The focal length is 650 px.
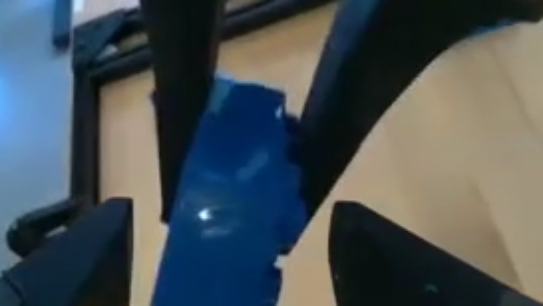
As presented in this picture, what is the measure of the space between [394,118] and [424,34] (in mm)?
382

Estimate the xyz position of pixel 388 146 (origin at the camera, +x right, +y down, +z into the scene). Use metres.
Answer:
(0.085, -0.006, 0.501)

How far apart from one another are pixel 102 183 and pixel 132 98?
9.7cm

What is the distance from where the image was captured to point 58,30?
2.266 metres

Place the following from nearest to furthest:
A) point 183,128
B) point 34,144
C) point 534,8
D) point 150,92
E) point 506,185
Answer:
point 534,8, point 183,128, point 506,185, point 150,92, point 34,144

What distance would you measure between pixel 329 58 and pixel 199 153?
0.134ft

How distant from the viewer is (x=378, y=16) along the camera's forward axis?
13.3 cm

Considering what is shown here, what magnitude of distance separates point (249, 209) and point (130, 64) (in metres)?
0.534

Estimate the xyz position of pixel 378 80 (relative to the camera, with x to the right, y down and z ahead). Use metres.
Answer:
(0.022, -0.016, 0.141)

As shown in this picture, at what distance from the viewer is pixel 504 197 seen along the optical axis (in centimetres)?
45.4

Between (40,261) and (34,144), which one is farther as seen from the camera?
(34,144)

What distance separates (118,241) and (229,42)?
0.545 m

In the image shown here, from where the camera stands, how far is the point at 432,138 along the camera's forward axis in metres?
0.493

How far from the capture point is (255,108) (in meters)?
0.150

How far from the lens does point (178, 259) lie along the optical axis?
0.129m

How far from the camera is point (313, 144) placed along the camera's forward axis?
148 mm

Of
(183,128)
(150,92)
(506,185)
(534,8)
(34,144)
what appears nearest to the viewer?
(534,8)

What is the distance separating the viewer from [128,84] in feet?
2.089

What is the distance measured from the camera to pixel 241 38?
2.011ft

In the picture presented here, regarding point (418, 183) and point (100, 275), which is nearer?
point (100, 275)

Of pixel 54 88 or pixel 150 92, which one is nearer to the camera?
pixel 150 92

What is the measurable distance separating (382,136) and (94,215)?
1.396ft

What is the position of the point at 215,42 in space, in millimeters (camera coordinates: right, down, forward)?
(-13, -24, 141)
